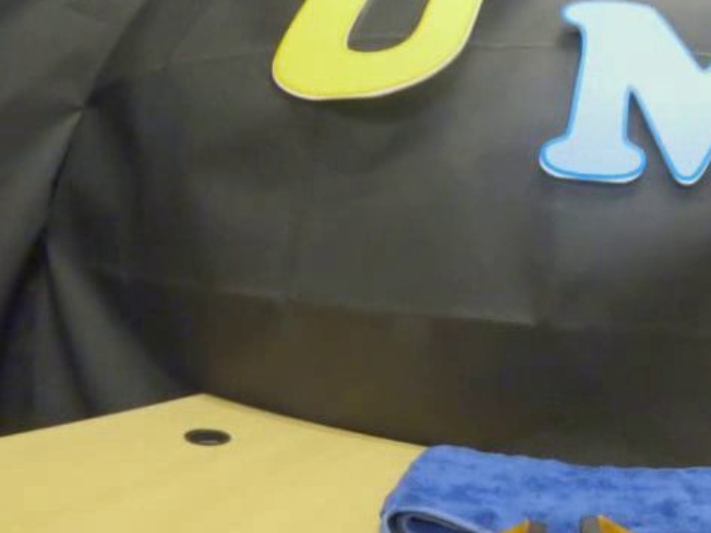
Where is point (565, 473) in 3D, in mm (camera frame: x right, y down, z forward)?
(204, 248, 430)

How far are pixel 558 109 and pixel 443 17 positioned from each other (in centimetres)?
24.9

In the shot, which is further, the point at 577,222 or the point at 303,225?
the point at 303,225

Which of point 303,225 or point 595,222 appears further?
point 303,225

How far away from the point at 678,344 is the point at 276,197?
0.588 metres

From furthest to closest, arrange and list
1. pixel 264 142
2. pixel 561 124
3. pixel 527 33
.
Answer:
pixel 264 142 > pixel 527 33 > pixel 561 124

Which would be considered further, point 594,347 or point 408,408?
point 408,408

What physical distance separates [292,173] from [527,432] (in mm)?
515

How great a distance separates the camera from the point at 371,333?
0.626 metres

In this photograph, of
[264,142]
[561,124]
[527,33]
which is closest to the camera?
[561,124]

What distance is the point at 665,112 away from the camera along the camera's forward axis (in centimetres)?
51.0

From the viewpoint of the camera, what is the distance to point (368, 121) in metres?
0.679

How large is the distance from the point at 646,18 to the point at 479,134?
0.336m

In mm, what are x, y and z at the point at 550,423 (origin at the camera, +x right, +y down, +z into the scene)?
(224, 216, 520)

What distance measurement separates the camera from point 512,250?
56.4cm

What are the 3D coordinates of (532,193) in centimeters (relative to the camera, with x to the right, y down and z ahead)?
(21.2, -10.5, 56.6)

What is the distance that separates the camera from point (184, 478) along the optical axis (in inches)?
17.66

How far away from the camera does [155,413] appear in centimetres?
65.7

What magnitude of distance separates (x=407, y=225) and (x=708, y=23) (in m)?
0.570

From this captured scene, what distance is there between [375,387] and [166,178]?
516 millimetres

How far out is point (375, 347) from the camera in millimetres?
624

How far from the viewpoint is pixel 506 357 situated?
549 millimetres

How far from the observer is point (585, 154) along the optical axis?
54.6cm
